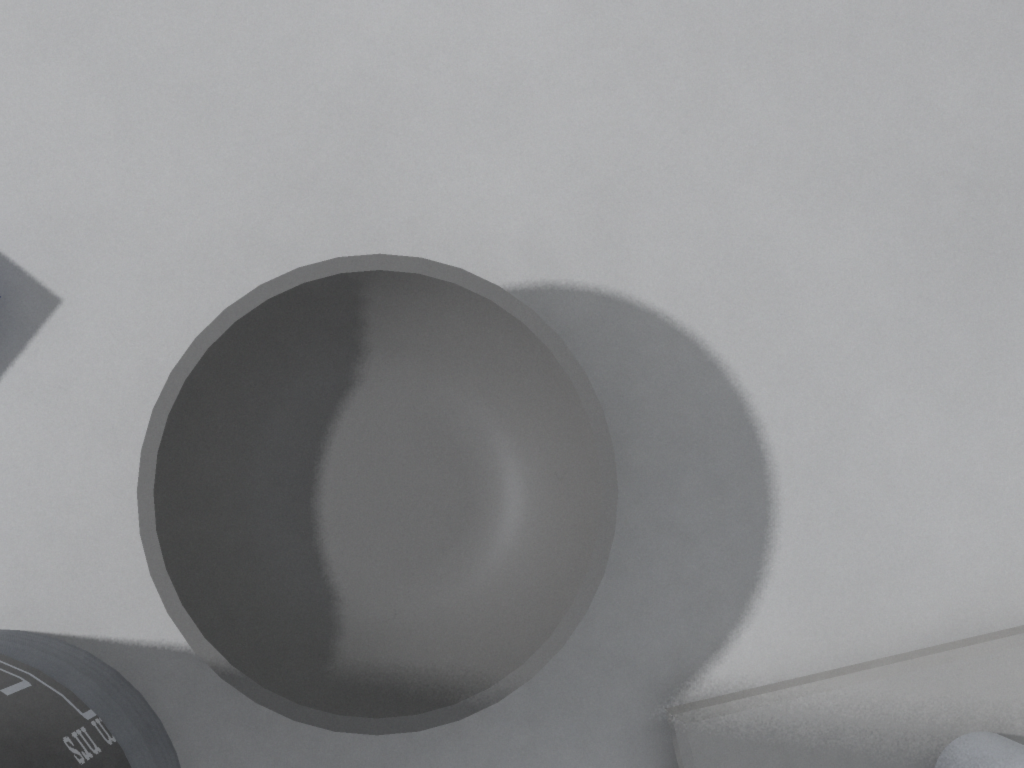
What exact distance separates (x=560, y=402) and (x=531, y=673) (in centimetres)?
5.1

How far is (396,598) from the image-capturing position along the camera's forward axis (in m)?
0.346

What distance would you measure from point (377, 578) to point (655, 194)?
0.309 feet

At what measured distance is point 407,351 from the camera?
34.6 centimetres

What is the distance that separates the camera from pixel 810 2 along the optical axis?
36.0 centimetres

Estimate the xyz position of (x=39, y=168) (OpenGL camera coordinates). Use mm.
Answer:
(-94, 43, -354)

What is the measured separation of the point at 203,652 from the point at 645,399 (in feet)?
0.327

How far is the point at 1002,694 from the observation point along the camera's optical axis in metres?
0.337

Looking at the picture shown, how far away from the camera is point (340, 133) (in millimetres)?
356

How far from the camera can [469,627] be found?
34.0 cm

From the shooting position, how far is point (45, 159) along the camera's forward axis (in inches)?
13.94

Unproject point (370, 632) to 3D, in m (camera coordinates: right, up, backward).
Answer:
(-0.027, -0.048, -0.343)

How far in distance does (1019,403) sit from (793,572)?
57mm

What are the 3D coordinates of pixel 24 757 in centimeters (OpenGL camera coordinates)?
(-7.0, -5.4, -25.7)

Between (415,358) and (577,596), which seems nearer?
(577,596)

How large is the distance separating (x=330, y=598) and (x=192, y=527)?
0.102 ft

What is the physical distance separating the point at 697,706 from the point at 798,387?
0.066m

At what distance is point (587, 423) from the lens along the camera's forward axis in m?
0.326

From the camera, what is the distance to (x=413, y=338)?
34.4 cm

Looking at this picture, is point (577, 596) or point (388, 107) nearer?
point (577, 596)

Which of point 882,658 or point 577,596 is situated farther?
point 882,658
